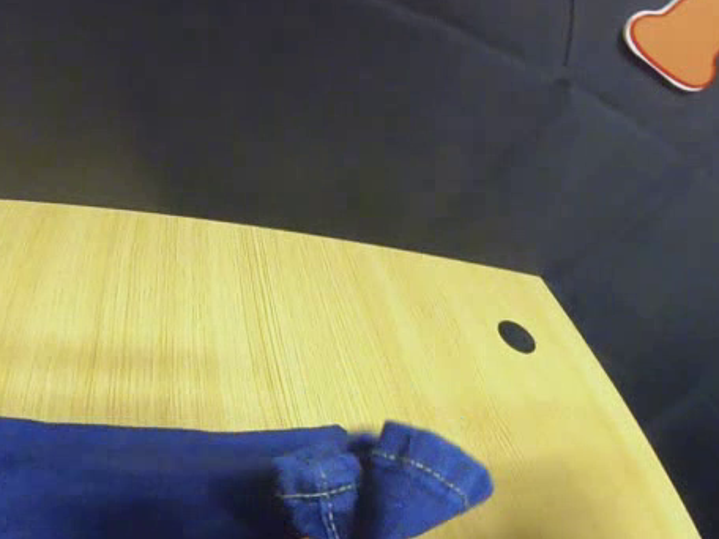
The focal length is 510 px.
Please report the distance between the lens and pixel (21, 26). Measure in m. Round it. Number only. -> 0.28
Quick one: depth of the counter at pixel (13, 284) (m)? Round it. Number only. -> 0.34
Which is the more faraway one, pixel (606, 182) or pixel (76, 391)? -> pixel (606, 182)
